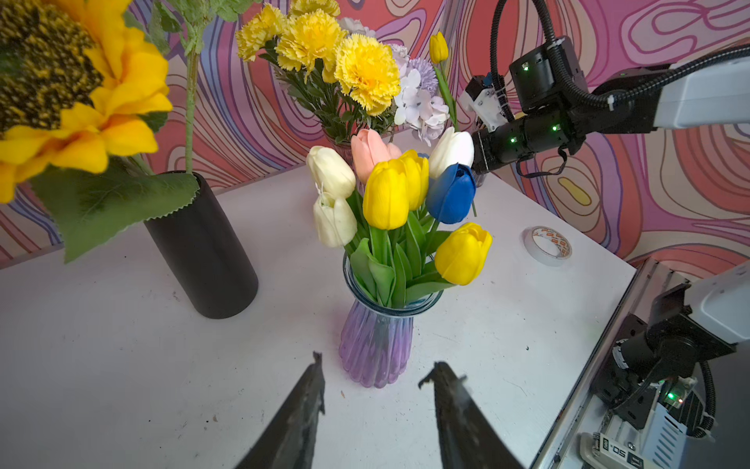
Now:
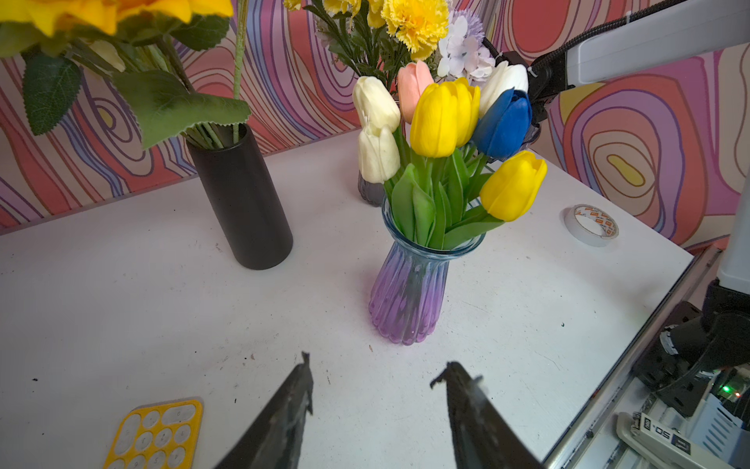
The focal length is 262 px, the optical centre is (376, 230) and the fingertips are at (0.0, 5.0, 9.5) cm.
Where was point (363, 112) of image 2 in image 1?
[317, 181]
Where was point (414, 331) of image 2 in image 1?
[386, 372]
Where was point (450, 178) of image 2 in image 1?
[406, 237]
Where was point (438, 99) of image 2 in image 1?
[386, 181]
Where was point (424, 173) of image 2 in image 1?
[381, 236]
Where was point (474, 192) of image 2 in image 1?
[432, 247]
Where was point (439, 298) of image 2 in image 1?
[407, 341]
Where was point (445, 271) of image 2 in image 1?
[410, 319]
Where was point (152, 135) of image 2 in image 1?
[76, 247]
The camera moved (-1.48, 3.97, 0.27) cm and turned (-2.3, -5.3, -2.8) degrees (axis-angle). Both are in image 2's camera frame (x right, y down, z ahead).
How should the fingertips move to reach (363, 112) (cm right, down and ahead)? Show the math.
Match in image 1: (317, 181)
Lens distortion: small, but non-square pixels can throw off triangulation
Estimated depth ~ 20.3 cm
Right of the camera ~ -1.1 cm
Down from the camera ~ -8.5 cm
From the fingertips = (right, down, depth) - fingertips = (-1.1, -8.5, 20.3) - (0.0, 5.0, 9.5) = (-1.1, -13.5, 10.8) cm
If I closed now, would that point be between the fingertips? no
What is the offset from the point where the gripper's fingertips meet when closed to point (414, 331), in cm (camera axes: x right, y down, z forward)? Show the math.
Match in image 1: (386, 372)
Lens distortion: small, but non-square pixels can throw off triangulation
Estimated depth ~ 34.3 cm
Right of the camera ~ 5.0 cm
Down from the camera ~ 12.4 cm
From the fingertips = (right, down, depth) - fingertips = (5.0, 12.4, 34.3) - (0.0, 5.0, 9.5) = (5.0, 7.4, 24.8) cm
If I closed now, would that point be between the fingertips? no
